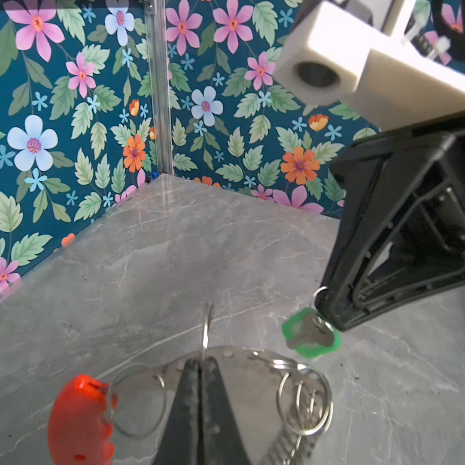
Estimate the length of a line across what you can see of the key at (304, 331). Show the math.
Actual size ≈ 2.4 cm
Edges: (289, 317), (327, 353)
Apparent size = √((327 − 289)² + (353 − 317)²) = 52 px
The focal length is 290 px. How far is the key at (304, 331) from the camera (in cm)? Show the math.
Depth = focal length × actual size ÷ apparent size = 290 × 2.4 ÷ 52 = 13.4 cm
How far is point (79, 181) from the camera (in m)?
0.58
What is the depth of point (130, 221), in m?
0.62
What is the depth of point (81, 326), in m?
0.42
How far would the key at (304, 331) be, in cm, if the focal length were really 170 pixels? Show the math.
Depth = focal length × actual size ÷ apparent size = 170 × 2.4 ÷ 52 = 7.8 cm
